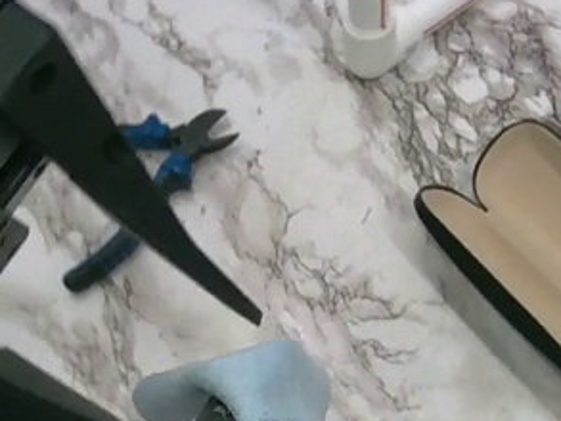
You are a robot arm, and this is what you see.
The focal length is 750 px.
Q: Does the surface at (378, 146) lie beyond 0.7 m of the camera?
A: No.
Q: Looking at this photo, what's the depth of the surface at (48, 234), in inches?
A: Approximately 19.4 in.
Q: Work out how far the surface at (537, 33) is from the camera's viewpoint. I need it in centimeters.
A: Approximately 52.5 cm.
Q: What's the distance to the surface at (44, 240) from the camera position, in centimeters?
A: Approximately 49.1 cm.
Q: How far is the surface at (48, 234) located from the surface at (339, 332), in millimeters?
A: Approximately 203 mm.
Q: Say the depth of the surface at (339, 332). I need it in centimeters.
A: Approximately 43.5 cm.
